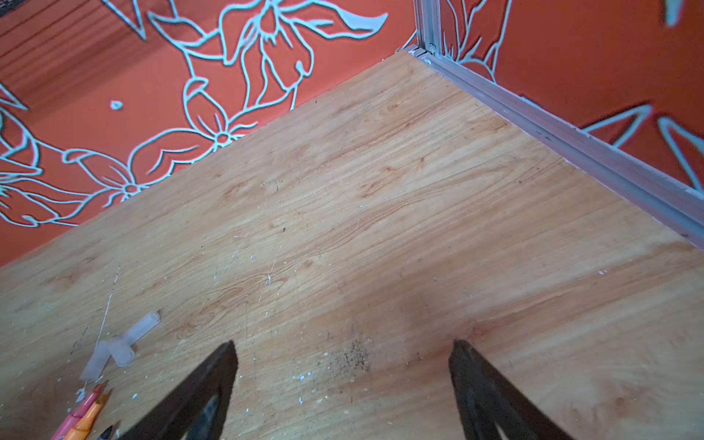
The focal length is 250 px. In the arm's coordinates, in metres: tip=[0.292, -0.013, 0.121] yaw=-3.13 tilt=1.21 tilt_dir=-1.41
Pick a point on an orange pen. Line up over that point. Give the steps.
Orange pen: pixel (86, 424)
Spot straight below the gripper: (398, 392)
Error right in the image ~ -0.299 m
Error up in the image ~ -0.011 m
Image right, in the arm's axes = (cos(yaw), sin(yaw)) = (cos(-3.13), sin(-3.13)) = (-1.000, -0.012)
Image up, in the arm's axes = (-sin(yaw), cos(yaw)) = (0.012, -1.000)
Move = error right * image right + error up * image up = -0.299 * (-1.000, -0.012) + (-0.011) * (0.012, -1.000) = (0.299, 0.015) m
Target = tip + move = (0.292, -0.013) + (0.299, 0.015) = (0.591, 0.002) m
Length of the move = sqrt(0.299**2 + 0.015**2) = 0.299 m
Lined up before moving (within 0.02 m)? 0.299 >= 0.02, so no
